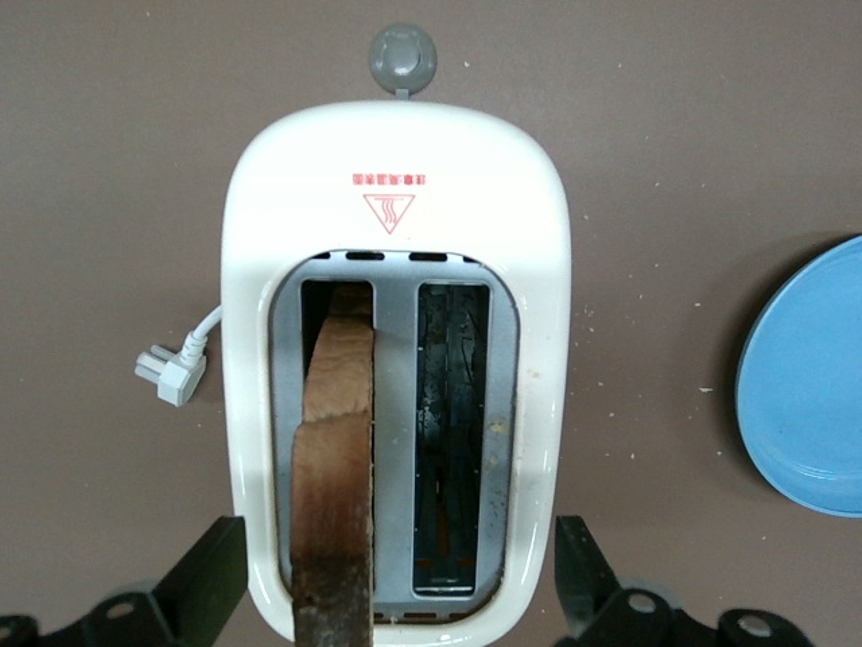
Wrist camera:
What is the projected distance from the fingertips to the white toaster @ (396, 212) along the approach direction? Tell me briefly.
The along-axis distance from the fingertips to the white toaster @ (396, 212) works out to 0.018 m.

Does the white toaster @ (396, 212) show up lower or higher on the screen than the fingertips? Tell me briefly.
The white toaster @ (396, 212) is higher in the shot.

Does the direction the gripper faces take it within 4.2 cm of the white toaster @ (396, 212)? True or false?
False.

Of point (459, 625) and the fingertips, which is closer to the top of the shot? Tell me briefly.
The fingertips are nearer the top of the shot than point (459, 625).

